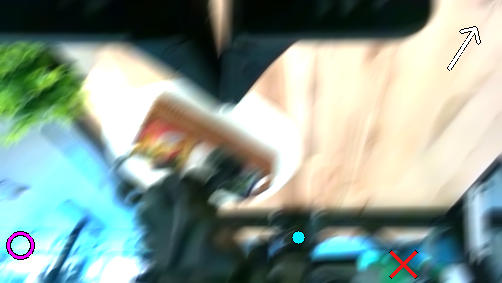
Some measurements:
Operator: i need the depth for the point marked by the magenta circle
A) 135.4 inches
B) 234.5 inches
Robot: A)
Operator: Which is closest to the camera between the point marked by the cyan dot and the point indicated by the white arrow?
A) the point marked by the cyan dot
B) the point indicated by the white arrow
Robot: B)
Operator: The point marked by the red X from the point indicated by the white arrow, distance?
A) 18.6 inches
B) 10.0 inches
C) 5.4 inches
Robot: A)
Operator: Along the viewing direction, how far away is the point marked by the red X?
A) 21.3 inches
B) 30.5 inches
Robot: A)
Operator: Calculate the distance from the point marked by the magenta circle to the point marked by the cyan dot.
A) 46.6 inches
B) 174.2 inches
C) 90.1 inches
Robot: B)
